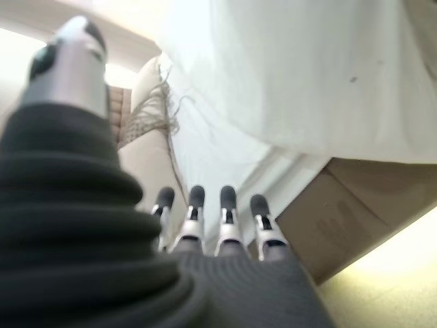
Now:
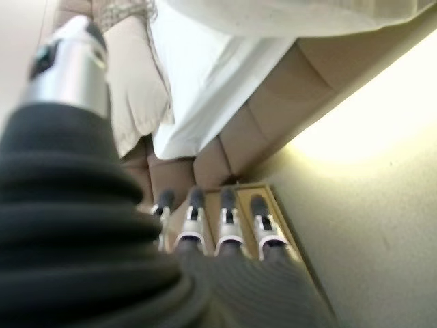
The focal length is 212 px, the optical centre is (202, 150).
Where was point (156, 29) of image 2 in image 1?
[177, 140]
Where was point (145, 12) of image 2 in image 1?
[167, 126]
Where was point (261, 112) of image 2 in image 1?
[298, 238]
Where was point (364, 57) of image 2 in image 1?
[423, 194]
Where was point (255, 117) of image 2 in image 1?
[291, 243]
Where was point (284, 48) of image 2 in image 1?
[315, 171]
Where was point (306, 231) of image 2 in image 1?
out of view
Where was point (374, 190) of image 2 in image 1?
out of view
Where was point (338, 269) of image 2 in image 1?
out of view
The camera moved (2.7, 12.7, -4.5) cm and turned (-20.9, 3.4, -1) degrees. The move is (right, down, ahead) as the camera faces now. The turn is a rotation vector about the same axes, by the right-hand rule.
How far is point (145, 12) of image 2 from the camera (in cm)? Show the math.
In image 1: (167, 126)
Lens distortion: too large to triangulate
Depth by eye ≈ 102.2 cm
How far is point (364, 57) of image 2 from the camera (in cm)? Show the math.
In image 1: (423, 194)
Lens distortion: too large to triangulate
Depth by eye ≈ 44.1 cm
